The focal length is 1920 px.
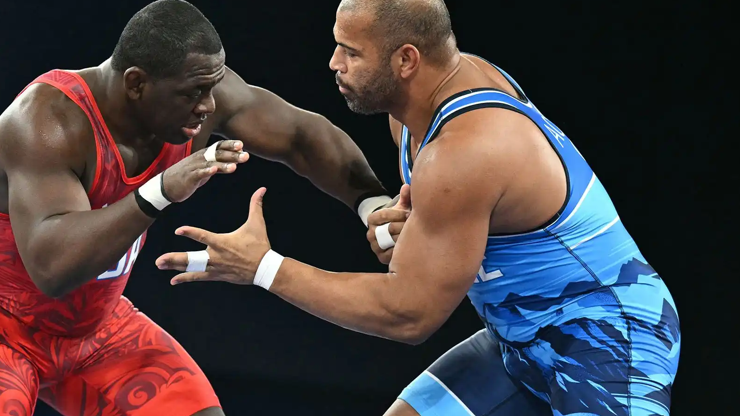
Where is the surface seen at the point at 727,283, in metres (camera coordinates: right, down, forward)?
(1.72, 0.36, 9.24)

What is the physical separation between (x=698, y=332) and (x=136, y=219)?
469 centimetres

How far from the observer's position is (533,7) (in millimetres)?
9125

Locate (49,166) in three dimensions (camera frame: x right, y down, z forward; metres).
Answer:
(-0.93, -0.12, 5.55)

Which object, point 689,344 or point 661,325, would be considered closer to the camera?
point 661,325

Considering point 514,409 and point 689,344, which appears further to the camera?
point 689,344

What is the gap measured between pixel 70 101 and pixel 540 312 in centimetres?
158

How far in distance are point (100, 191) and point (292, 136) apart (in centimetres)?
108

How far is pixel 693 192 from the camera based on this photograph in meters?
9.11

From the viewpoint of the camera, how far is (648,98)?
900 cm

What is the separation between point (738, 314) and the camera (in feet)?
30.5

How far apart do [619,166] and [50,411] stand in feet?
10.3

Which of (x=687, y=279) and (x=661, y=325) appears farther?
(x=687, y=279)

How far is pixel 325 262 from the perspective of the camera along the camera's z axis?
33.4ft

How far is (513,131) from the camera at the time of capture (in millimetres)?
5000

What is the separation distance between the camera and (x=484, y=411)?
576 cm

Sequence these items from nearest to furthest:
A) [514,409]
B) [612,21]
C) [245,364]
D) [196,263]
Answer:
[196,263], [514,409], [612,21], [245,364]

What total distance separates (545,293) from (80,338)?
177 centimetres

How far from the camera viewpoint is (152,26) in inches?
229

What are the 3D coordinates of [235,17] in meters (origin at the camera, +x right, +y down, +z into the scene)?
(-0.69, -0.98, 9.84)

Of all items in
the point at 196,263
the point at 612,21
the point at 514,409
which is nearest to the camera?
the point at 196,263

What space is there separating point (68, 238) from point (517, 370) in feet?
4.59

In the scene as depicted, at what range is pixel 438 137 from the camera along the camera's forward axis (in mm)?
5060
